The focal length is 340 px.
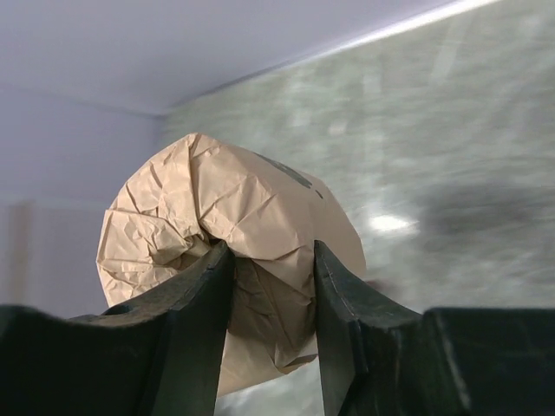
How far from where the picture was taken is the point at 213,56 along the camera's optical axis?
0.477 m

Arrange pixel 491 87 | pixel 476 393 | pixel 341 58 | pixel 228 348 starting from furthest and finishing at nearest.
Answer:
pixel 341 58, pixel 491 87, pixel 228 348, pixel 476 393

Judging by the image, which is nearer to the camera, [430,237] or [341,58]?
[430,237]

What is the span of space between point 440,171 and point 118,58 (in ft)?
1.616

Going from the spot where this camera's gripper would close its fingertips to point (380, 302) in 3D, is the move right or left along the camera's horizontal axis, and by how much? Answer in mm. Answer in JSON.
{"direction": "right", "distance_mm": 28}

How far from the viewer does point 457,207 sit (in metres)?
0.275

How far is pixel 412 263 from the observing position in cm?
30.1

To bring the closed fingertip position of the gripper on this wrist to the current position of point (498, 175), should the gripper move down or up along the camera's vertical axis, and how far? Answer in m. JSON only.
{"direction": "up", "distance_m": 0.042}

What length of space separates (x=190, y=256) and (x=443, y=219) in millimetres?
224

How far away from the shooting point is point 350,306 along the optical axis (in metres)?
0.077

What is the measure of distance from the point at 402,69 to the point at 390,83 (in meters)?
0.016

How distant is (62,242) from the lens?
636 millimetres

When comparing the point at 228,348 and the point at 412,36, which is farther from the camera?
the point at 412,36

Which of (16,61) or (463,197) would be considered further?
(16,61)

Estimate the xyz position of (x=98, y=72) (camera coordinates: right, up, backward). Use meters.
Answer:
(-0.321, 0.232, -0.584)

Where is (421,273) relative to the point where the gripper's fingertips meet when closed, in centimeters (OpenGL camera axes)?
(12.4, -4.0, -14.5)

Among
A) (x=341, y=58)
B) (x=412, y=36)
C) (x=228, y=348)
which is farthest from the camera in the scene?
(x=341, y=58)

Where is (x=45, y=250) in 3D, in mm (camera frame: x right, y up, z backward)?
(-439, -82, -621)

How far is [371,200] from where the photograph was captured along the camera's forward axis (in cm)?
33.9

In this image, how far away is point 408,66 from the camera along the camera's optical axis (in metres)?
0.320

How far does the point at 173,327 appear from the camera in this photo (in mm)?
68

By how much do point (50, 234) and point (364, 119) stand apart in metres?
0.599

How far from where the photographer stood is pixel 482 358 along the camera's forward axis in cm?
3.0

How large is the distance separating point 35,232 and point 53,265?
0.225 ft

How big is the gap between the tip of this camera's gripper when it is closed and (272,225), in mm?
24

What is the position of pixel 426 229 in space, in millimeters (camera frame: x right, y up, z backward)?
(123, -20, -294)
